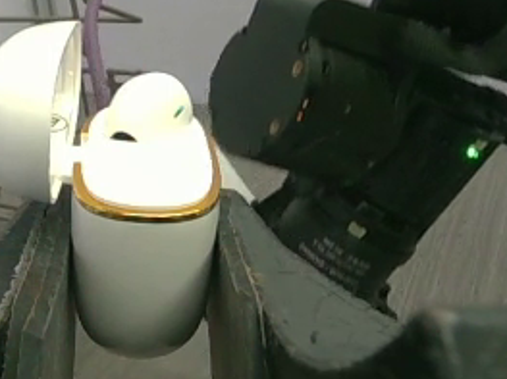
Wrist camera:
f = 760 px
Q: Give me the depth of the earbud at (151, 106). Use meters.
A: About 0.13 m
